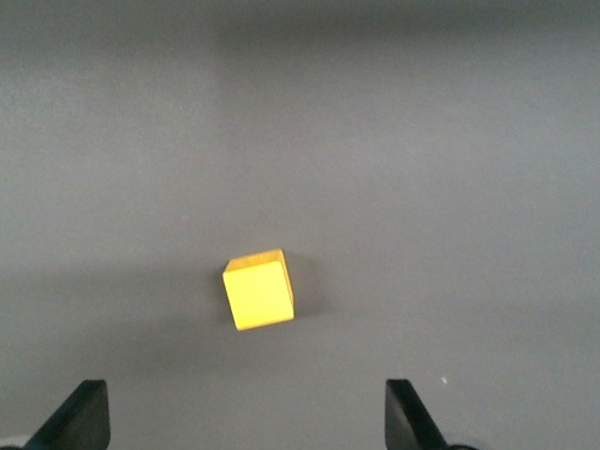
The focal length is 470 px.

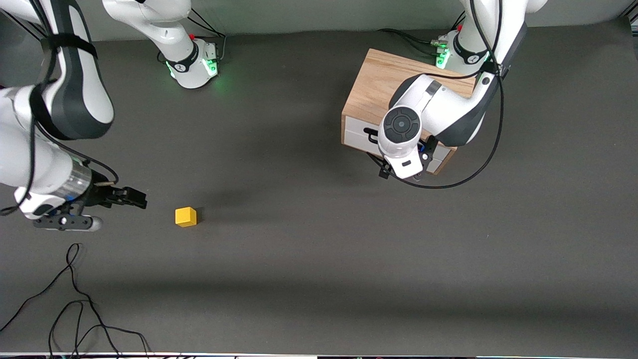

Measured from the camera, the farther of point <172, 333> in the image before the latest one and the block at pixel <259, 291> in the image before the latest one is point <172, 333> in the image before the latest one.
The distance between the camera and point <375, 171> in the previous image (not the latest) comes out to 42.8 cm.
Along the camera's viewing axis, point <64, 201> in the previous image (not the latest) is 42.0 cm out.
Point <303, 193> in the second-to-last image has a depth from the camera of 42.8 cm.
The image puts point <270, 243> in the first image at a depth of 43.3 cm.
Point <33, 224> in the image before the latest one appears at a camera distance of 42.2 cm.
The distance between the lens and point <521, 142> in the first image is 43.0 cm.
